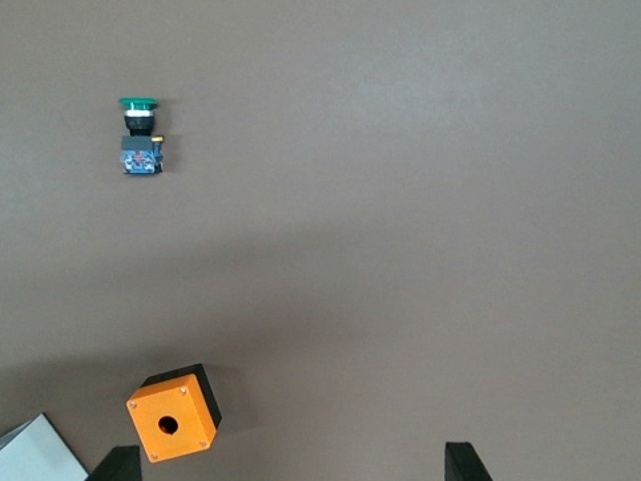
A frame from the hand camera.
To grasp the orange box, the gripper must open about 8.9 cm.
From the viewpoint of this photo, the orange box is 55.8 cm away.
